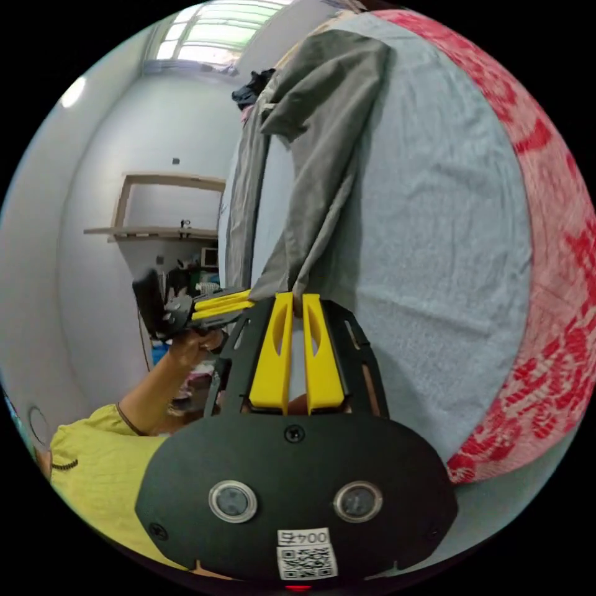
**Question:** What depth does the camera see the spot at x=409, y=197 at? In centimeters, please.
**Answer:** 16.8

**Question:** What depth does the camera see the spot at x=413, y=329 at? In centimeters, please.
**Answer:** 18.0

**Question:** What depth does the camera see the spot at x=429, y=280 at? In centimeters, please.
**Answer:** 16.1

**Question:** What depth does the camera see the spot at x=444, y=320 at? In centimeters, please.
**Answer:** 14.9

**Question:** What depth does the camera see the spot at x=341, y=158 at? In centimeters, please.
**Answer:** 22.5

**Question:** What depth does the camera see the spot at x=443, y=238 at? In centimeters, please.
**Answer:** 14.2

